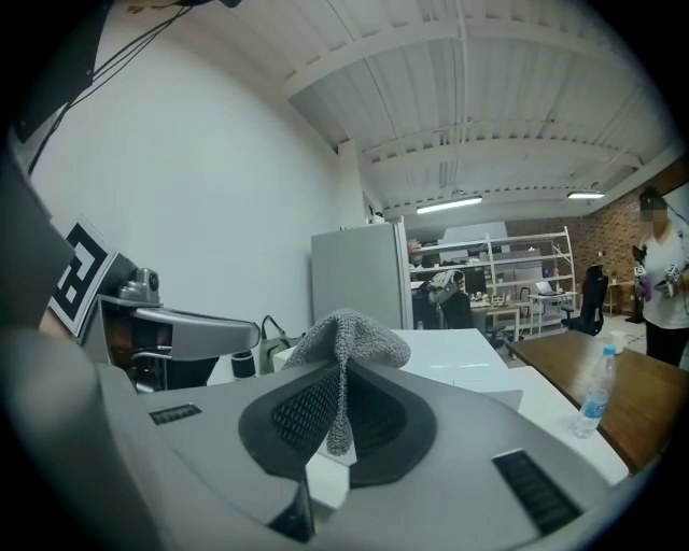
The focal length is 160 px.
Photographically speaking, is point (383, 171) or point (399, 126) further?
point (383, 171)

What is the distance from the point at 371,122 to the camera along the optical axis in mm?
1537

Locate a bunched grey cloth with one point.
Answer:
(347, 343)

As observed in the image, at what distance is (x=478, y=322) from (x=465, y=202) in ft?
7.644

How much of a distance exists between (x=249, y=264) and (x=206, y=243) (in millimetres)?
244

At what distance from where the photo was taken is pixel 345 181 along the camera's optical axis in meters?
1.797

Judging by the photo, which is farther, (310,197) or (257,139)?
(310,197)

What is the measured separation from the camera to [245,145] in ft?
2.483

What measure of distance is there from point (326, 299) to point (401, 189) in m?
3.086

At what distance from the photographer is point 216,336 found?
0.369 ft

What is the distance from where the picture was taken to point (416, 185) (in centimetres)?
290.2

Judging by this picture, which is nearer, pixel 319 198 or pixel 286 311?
pixel 286 311

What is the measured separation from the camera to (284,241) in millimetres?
1034

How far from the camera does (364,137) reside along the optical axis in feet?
5.863

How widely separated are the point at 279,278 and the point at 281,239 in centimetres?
25.5

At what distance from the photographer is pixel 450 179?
256.4 centimetres

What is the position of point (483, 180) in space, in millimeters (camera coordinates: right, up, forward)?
(2757, 1832, 2385)

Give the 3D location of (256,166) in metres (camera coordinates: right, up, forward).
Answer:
(-0.552, 0.664, 0.839)
